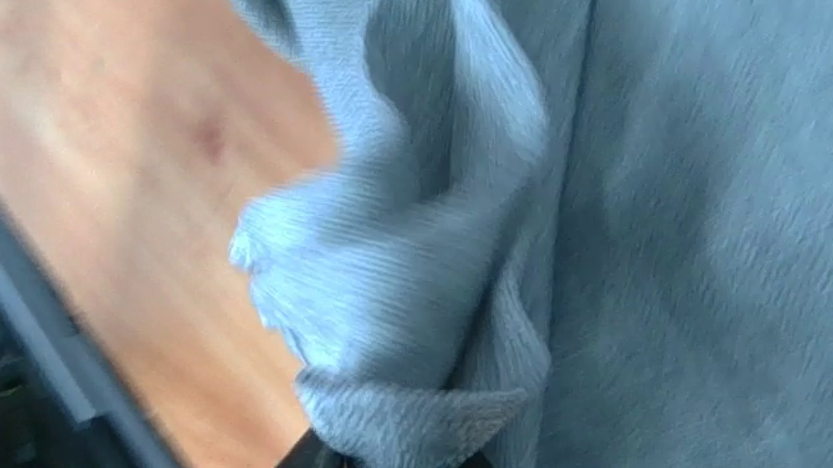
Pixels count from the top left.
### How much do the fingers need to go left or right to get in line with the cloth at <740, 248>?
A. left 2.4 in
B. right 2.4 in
B

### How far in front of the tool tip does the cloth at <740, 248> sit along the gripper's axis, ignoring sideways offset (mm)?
19 mm.

